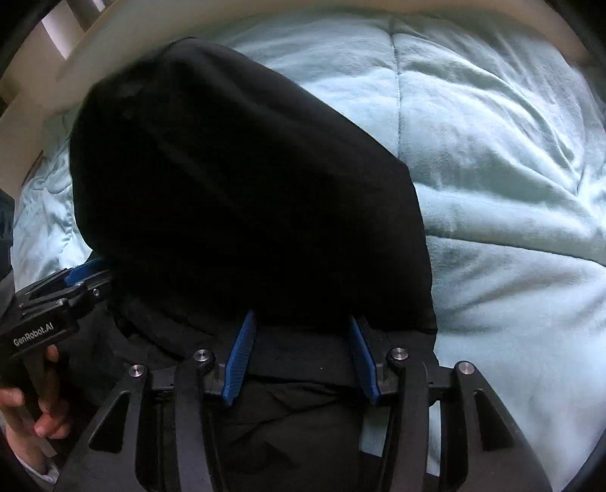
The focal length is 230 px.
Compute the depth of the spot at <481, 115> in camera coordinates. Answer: 12.3cm
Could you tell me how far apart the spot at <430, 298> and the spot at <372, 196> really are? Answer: 5.6cm
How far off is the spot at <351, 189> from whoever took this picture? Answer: 8.3cm
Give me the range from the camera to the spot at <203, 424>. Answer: 4.6cm
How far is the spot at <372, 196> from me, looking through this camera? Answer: 8.4cm
